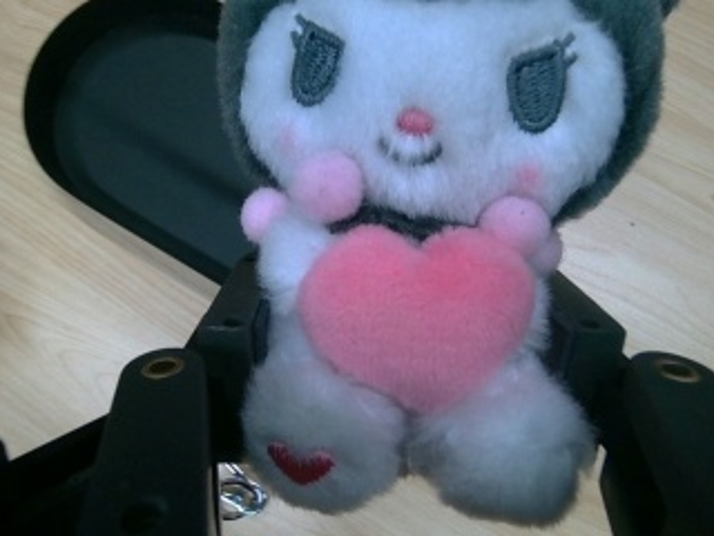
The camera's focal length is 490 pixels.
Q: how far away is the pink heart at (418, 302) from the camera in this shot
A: I'd estimate 7.2cm.
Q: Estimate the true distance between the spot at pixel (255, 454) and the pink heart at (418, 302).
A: Best guess: 3.6cm.
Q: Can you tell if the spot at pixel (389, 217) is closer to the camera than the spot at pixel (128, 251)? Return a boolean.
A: True
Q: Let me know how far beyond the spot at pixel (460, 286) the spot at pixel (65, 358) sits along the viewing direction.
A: I'd say 23.4cm.
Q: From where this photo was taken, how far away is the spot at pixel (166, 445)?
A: Around 5.6cm.
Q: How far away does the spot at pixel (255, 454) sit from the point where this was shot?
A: The camera is 7.8cm from the spot at pixel (255, 454).
